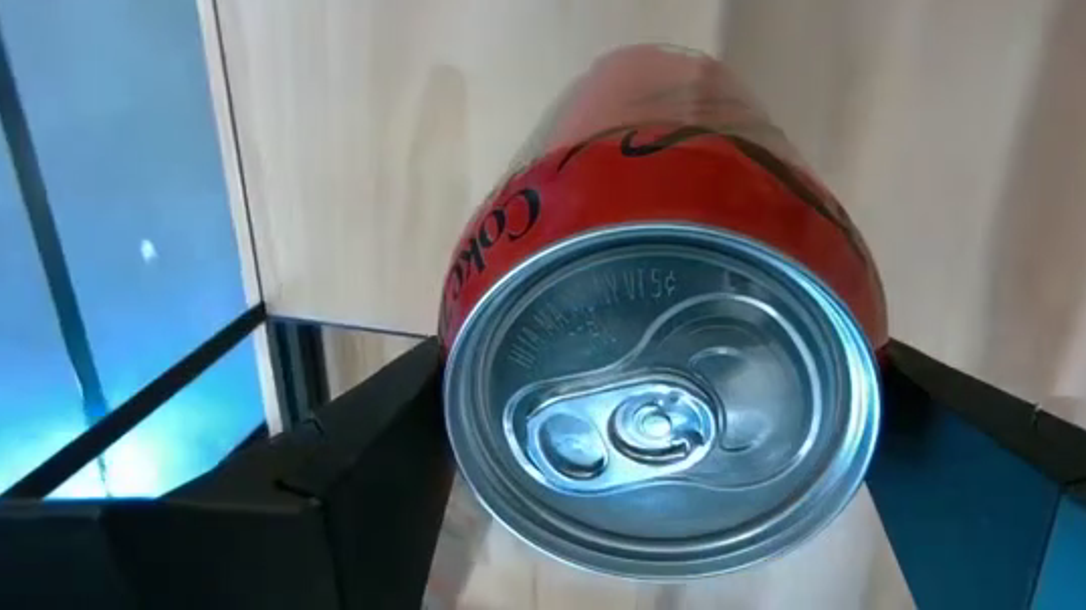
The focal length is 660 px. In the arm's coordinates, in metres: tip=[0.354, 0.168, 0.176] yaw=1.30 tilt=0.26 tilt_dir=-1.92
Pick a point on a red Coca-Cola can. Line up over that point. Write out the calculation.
Red Coca-Cola can: pixel (665, 413)
Where the gripper would land: (654, 367)
Offset right in the picture ~ 0.006 m
Offset up in the picture ~ 0.008 m (as if seen from straight overhead; perspective puts the point's pixel below the landing spot)
Picture right, in the arm's axes = (cos(yaw), sin(yaw)) = (cos(1.30), sin(1.30)) = (0.267, 0.964)
Picture up, in the arm's axes = (-sin(yaw), cos(yaw)) = (-0.964, 0.267)
Move = offset right * picture right + offset up * picture up = 0.006 * (0.267, 0.964) + 0.008 * (-0.964, 0.267) = (-0.006, 0.008) m
New position = tip + move = (0.354, 0.168) + (-0.006, 0.008) = (0.348, 0.176) m
Length of the move = sqrt((-0.006)**2 + 0.008**2) = 0.010 m
Lined up before moving (within 0.02 m)? 0.010 < 0.02, so yes
